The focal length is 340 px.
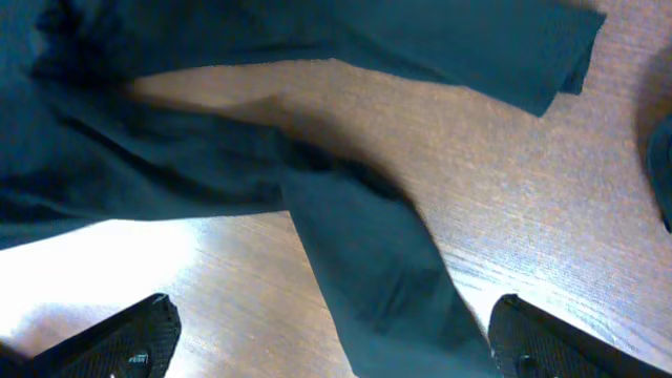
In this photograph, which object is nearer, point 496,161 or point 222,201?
point 496,161

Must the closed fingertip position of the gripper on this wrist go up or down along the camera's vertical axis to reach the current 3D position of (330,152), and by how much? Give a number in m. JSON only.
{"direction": "up", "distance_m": 0.065}

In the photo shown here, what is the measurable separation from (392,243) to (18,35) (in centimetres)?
43.7

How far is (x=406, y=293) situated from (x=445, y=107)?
152 millimetres

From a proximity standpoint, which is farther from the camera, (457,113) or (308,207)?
(308,207)

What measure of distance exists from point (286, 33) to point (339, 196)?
146 millimetres

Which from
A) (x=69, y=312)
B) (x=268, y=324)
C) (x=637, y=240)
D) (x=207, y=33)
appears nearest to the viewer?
(x=637, y=240)

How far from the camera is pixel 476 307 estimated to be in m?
0.28

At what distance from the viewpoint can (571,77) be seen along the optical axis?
9.36 inches

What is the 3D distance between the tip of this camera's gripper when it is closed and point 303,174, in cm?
19.4

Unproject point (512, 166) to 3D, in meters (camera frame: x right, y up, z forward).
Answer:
(0.137, 0.017, 0.259)

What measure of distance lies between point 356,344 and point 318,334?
0.05 metres

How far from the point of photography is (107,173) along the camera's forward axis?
1.124 feet

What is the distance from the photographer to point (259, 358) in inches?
13.50

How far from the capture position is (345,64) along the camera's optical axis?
0.28 meters

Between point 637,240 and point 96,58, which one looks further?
point 96,58

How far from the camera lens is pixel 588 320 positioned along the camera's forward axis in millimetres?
260

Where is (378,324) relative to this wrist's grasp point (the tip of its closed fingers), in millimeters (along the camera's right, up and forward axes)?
(37, -76, 180)

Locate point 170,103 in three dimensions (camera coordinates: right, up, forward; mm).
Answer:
(-157, 82, 328)

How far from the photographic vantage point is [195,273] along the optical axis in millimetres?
348

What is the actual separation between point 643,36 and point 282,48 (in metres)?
0.26

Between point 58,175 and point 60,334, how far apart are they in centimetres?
20.5

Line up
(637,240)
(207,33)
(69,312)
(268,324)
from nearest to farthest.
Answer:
(637,240)
(207,33)
(268,324)
(69,312)

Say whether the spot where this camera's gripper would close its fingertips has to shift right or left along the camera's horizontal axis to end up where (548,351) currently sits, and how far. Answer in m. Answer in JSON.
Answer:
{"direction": "right", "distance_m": 0.046}

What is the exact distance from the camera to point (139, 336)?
0.08m

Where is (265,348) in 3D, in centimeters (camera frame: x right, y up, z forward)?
(-6.8, -16.0, 33.9)

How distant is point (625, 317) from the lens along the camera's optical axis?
0.832ft
